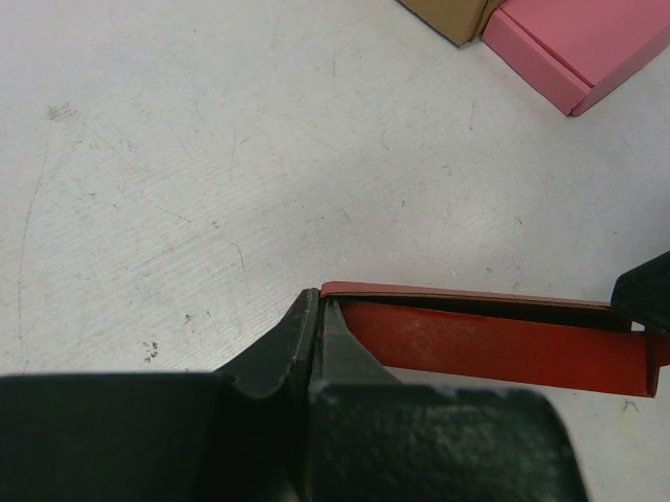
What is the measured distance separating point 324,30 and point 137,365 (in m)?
0.251

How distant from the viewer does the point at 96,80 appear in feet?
0.914

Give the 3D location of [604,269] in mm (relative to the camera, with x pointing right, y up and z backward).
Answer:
(162, -8, -243)

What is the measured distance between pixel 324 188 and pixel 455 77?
0.122 m

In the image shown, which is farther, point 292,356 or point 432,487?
point 292,356

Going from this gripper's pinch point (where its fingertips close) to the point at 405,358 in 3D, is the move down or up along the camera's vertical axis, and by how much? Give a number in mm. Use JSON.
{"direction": "down", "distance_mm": 21}

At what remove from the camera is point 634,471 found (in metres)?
0.214

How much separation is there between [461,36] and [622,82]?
11.2 centimetres

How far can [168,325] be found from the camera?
234mm

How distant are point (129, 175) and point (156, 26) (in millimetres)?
117

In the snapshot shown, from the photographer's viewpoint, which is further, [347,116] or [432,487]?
[347,116]

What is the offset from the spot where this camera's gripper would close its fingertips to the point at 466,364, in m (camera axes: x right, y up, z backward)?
(0.055, -0.023, -0.003)

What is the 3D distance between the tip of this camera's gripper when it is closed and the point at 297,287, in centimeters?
9.2

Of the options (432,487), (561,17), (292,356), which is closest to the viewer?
(432,487)

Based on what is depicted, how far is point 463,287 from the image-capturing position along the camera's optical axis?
0.240m

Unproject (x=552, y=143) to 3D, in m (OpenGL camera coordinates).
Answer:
(0.142, 0.073, -0.265)

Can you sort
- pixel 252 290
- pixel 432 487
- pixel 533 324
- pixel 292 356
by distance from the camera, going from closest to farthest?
1. pixel 432 487
2. pixel 292 356
3. pixel 533 324
4. pixel 252 290

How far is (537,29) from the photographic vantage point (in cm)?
25.8

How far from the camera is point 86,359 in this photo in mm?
229

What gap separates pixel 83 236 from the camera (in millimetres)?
248

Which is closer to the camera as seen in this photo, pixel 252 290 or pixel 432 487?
pixel 432 487

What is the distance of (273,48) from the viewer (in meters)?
0.285

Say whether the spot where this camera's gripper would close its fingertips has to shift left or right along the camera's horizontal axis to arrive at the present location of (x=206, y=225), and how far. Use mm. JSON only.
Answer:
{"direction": "left", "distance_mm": 72}

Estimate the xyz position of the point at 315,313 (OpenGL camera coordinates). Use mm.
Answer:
(-5, -17, -120)

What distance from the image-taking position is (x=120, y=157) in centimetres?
26.3

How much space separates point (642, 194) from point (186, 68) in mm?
310

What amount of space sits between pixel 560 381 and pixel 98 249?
249 mm
